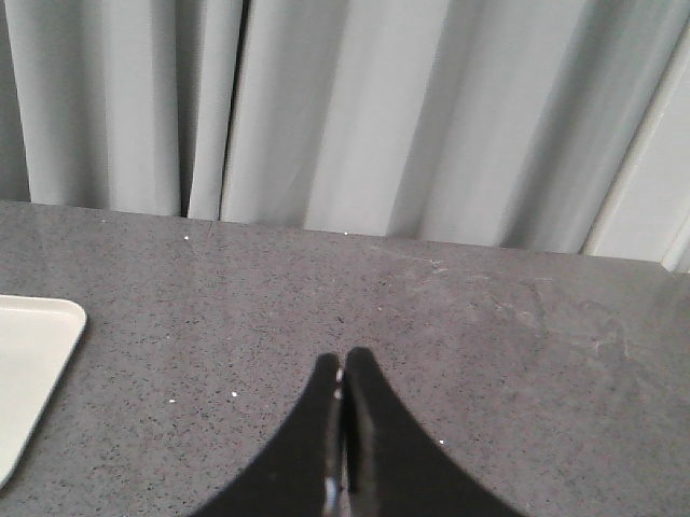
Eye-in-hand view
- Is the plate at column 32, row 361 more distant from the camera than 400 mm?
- Yes
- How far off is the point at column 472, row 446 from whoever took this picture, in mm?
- Roughly 473 mm from the viewpoint.
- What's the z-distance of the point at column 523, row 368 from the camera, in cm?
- It's about 56.7 cm away.
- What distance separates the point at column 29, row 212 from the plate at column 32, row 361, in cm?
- It's about 27.1 cm.
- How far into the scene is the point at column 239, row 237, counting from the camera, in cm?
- It's about 69.7 cm away.
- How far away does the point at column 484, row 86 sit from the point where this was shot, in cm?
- Somewhere near 68.3 cm.
